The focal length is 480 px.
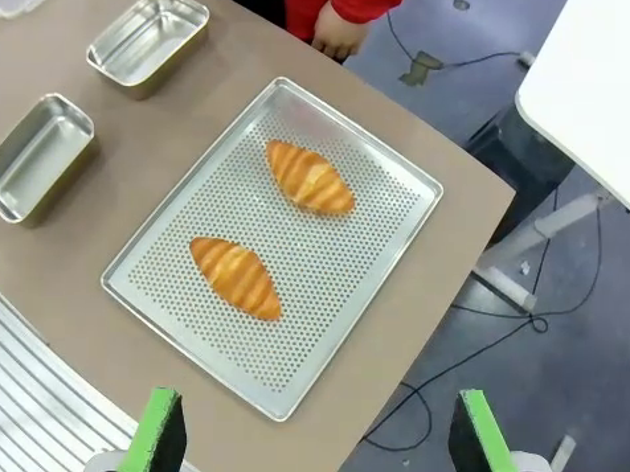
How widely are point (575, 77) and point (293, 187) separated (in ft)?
2.021

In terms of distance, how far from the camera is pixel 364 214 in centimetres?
67.2

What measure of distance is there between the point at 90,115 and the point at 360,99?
421 mm

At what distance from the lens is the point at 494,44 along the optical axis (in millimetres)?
1969

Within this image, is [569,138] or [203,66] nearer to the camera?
[203,66]

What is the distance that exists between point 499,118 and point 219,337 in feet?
3.617

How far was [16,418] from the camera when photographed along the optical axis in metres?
0.657

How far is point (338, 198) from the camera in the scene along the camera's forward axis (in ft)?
2.091

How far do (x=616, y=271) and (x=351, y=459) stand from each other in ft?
4.267

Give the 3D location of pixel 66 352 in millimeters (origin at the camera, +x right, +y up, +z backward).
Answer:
(-335, -153, -573)

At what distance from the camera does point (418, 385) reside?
1.510m

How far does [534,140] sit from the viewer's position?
1.305m

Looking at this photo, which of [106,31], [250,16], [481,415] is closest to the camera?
[481,415]

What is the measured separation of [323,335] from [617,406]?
160.5 centimetres

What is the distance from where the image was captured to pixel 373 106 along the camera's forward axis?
727mm

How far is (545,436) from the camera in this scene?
149.2cm

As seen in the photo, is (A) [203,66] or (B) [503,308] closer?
(A) [203,66]

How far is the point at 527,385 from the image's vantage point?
1543mm

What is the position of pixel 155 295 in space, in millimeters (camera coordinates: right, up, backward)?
(-211, -77, -609)

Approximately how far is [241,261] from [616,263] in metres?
1.754

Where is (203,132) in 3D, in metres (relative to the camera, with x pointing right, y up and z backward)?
(-0.164, 0.153, -0.683)

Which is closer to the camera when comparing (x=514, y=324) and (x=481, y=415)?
(x=481, y=415)

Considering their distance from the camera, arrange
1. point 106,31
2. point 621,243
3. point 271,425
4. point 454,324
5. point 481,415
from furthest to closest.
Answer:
point 621,243 → point 454,324 → point 106,31 → point 271,425 → point 481,415
